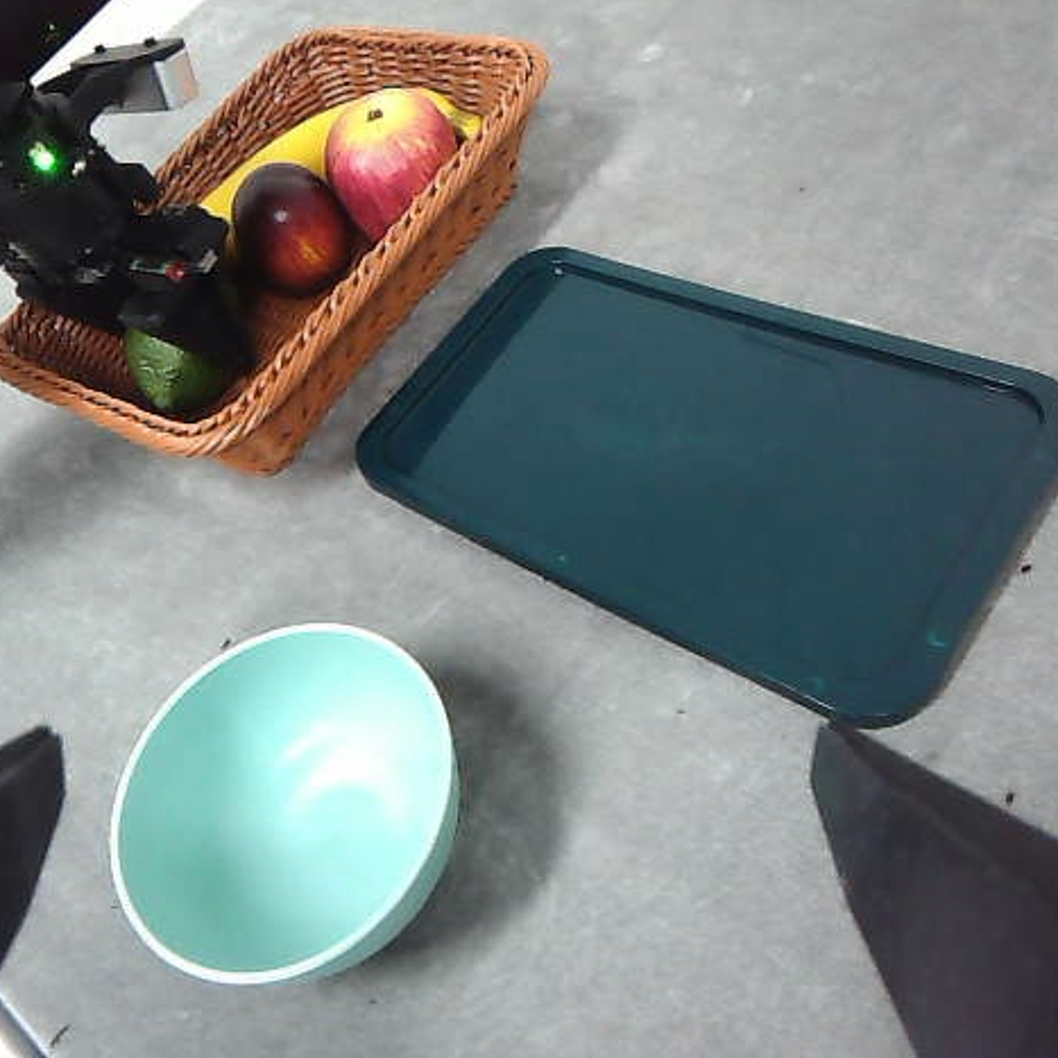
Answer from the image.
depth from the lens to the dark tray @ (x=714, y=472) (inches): 16.5
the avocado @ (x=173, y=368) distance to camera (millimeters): 492
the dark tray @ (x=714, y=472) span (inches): 10.7
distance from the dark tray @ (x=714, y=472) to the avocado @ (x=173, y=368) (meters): 0.257
